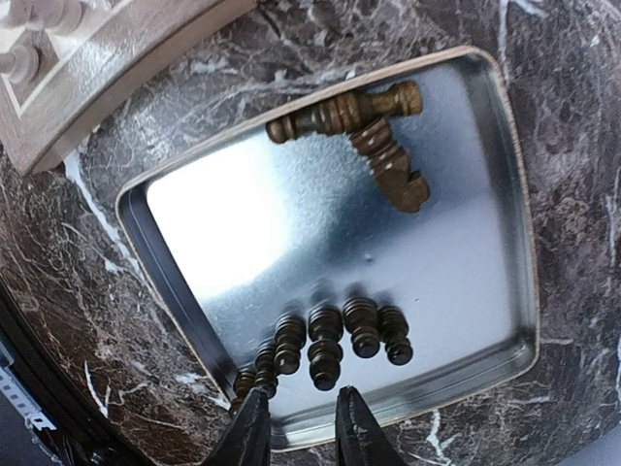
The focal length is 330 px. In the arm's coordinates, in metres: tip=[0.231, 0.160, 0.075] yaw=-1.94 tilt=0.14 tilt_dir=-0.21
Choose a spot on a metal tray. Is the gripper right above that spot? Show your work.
Metal tray: pixel (248, 228)
Spot straight below the gripper: (306, 305)
Offset right in the picture ≈ -0.025 m
Offset up in the picture ≈ 0.037 m
Picture right, in the arm's axes = (cos(yaw), sin(yaw)) = (cos(-1.94), sin(-1.94)) = (-0.361, -0.933)
Picture up, in the arm's axes = (-sin(yaw), cos(yaw)) = (0.933, -0.361)
Move = offset right × picture right + offset up × picture up = -0.025 × (-0.361, -0.933) + 0.037 × (0.933, -0.361) = (0.044, 0.010) m
New position = tip + move = (0.231, 0.160) + (0.044, 0.010) = (0.275, 0.170) m
Length of the move = √(0.044² + 0.010²) = 0.045 m
Lined up (within 0.02 m)? 0.045 ≥ 0.02, so no
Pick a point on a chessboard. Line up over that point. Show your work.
Chessboard: pixel (89, 70)
Spot straight below the gripper: (306, 305)
Offset right in the picture ≈ -0.082 m
Offset up in the picture ≈ 0.108 m
Picture right, in the arm's axes = (cos(yaw), sin(yaw)) = (cos(-1.94), sin(-1.94)) = (-0.361, -0.933)
Picture up, in the arm's axes = (-sin(yaw), cos(yaw)) = (0.933, -0.361)
Move = offset right × picture right + offset up × picture up = -0.082 × (-0.361, -0.933) + 0.108 × (0.933, -0.361) = (0.130, 0.038) m
New position = tip + move = (0.231, 0.160) + (0.130, 0.038) = (0.361, 0.198) m
Length of the move = √(0.130² + 0.038²) = 0.135 m
Lined up before moving (within 0.02 m)? 0.135 ≥ 0.02, so no
